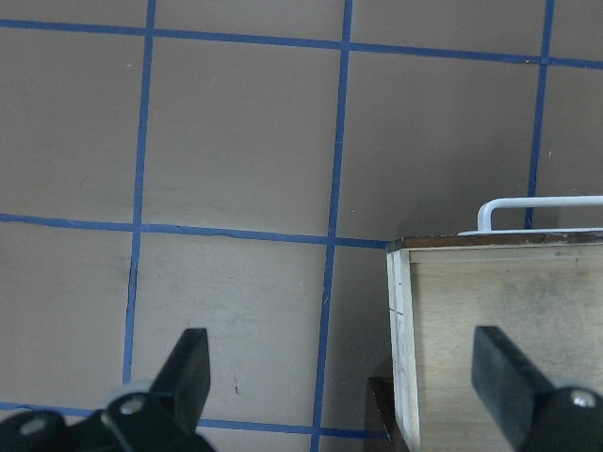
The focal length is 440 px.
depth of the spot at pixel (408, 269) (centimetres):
38.6
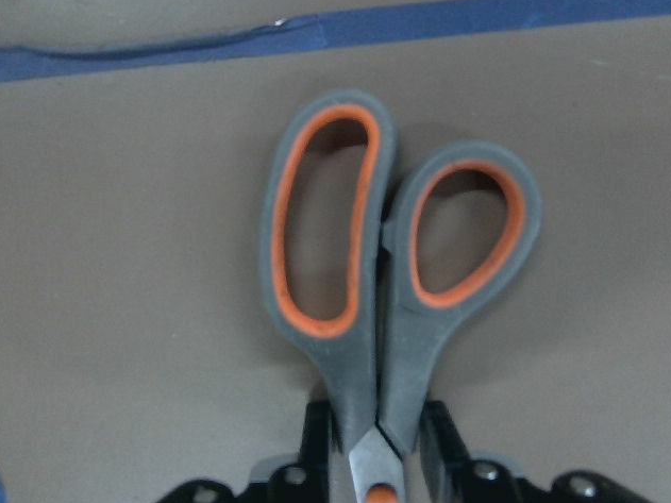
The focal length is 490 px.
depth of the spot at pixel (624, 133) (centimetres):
14.4
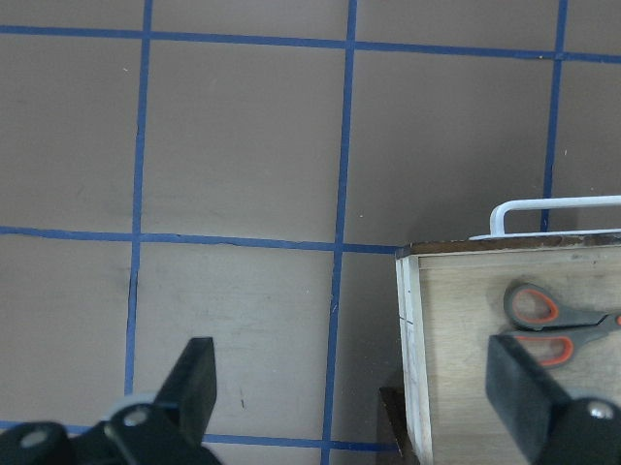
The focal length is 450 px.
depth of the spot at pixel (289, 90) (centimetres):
52.9
